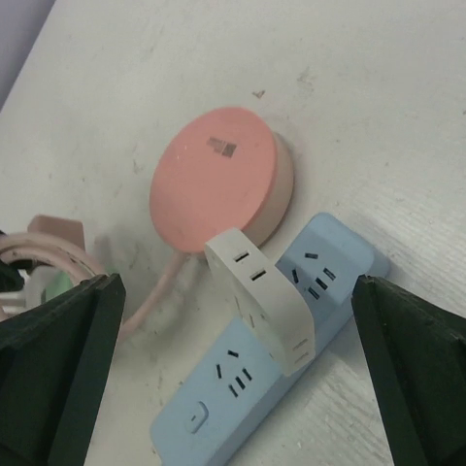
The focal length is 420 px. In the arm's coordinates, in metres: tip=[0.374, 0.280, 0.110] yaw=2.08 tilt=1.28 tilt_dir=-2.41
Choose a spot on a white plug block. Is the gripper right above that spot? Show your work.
White plug block: pixel (273, 308)
Where the gripper would land: (283, 296)
Gap right in the picture: about -0.004 m
Gap up in the picture: about -0.005 m
Picture right, in the arm's axes = (cos(yaw), sin(yaw)) = (cos(2.08), sin(2.08)) = (-0.487, 0.873)
Picture up, in the arm's axes = (-sin(yaw), cos(yaw)) = (-0.873, -0.487)
Move = gap right * picture right + gap up * picture up = -0.004 * (-0.487, 0.873) + (-0.005) * (-0.873, -0.487) = (0.006, -0.001) m
New position = tip + move = (0.374, 0.280) + (0.006, -0.001) = (0.380, 0.279) m
Length of the move = sqrt(0.006^2 + (-0.001)^2) = 0.006 m
Lined up (within 0.02 m)? 0.006 < 0.02, so yes
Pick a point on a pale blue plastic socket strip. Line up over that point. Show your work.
Pale blue plastic socket strip: pixel (229, 393)
Where the gripper would land: (283, 296)
Gap right in the picture: about -0.060 m
Gap up in the picture: about -0.040 m
Picture right, in the arm's axes = (cos(yaw), sin(yaw)) = (cos(2.08), sin(2.08)) = (-0.487, 0.873)
Picture up, in the arm's axes = (-sin(yaw), cos(yaw)) = (-0.873, -0.487)
Move = gap right * picture right + gap up * picture up = -0.060 * (-0.487, 0.873) + (-0.040) * (-0.873, -0.487) = (0.064, -0.033) m
New position = tip + move = (0.374, 0.280) + (0.064, -0.033) = (0.438, 0.247) m
Length of the move = sqrt(0.064^2 + (-0.033)^2) = 0.072 m
Lined up before moving (within 0.02 m)? 0.072 >= 0.02, so no
